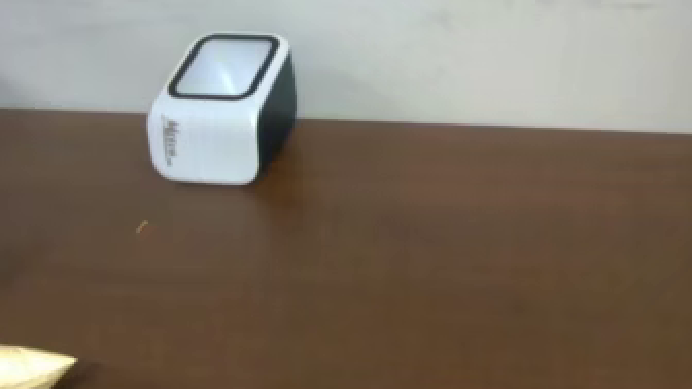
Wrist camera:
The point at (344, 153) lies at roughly 59.1 cm from the camera.
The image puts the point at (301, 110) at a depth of 66.9 cm.
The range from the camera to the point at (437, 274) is 41.8 cm.
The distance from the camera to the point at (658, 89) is 56.2 cm.
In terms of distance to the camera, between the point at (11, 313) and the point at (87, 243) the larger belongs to the point at (87, 243).
